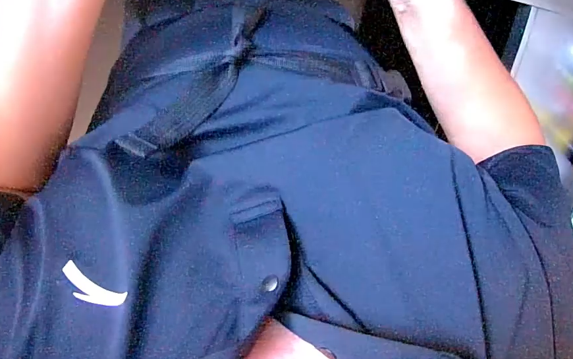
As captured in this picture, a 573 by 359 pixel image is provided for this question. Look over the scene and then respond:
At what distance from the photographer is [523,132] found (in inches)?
13.14

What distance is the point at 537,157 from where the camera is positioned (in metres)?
0.310

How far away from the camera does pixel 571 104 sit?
35.06 inches

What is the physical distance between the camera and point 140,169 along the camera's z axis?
215 mm

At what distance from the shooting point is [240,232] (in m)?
0.214

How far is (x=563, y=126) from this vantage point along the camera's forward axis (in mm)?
931

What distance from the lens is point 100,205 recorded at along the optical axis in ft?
0.651

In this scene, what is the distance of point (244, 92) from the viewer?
260 mm
